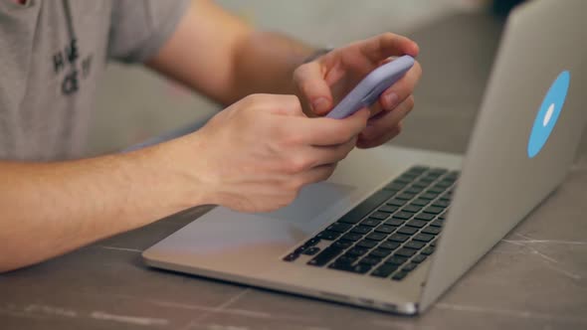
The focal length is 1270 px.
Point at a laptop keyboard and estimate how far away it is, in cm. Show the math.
Position in the image: (387, 228)
Edges: (284, 259), (457, 178)
Span in the image = sqrt((457 - 284)**2 + (259 - 178)**2) = 191 px
True span ~ 19.1 cm
Distance from the camera = focal length * true span / span in the image = 1270 * 19.1 / 191 = 127.0 cm
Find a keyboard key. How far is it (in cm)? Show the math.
Position in the image: (366, 207)
Edges: (341, 222), (390, 191)
Span in the image = sqrt((390 - 341)**2 + (222 - 191)**2) = 58 px
True span ~ 6.0 cm
Distance from the camera = focal length * true span / span in the image = 1270 * 6.0 / 58 = 131.4 cm
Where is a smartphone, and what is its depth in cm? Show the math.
Position in the image: (372, 86)
Edges: (327, 117), (411, 57)
Span in the image = sqrt((411 - 327)**2 + (117 - 57)**2) = 103 px
True span ~ 9.9 cm
Distance from the camera = focal length * true span / span in the image = 1270 * 9.9 / 103 = 122.1 cm
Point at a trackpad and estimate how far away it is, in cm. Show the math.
Position in the image: (314, 203)
Edges: (264, 217), (355, 188)
Span in the image = sqrt((355 - 264)**2 + (217 - 188)**2) = 96 px
True span ~ 10.2 cm
Distance from the camera = focal length * true span / span in the image = 1270 * 10.2 / 96 = 134.9 cm
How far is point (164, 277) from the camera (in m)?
1.207
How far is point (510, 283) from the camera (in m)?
1.185
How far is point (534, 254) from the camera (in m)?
1.246
